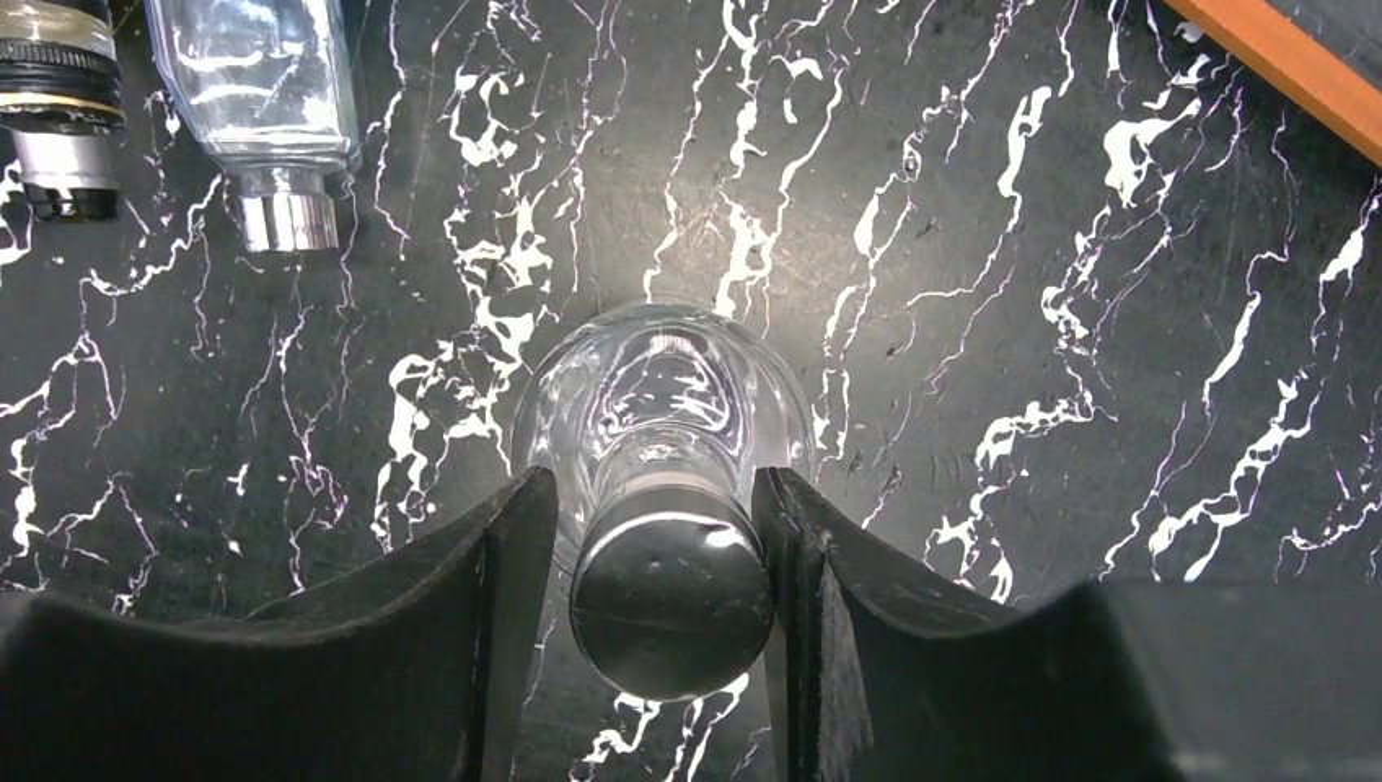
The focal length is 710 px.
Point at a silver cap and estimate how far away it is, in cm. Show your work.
Pixel: (290, 219)
Opposite edges: (288, 192), (290, 249)
Size in pixels = √((290 − 288)² + (249 − 192)²) = 57 px
Actual size ≈ 2.2 cm
Depth = focal length × actual size ÷ size in pixels = 710 × 2.2 ÷ 57 = 27.4 cm
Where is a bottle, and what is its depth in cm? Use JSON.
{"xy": [251, 61], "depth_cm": 24.5}
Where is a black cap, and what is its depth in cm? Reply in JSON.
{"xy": [83, 204], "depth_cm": 27.1}
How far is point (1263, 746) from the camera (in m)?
0.030
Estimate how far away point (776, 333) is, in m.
0.340
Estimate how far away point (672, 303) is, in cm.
33.5
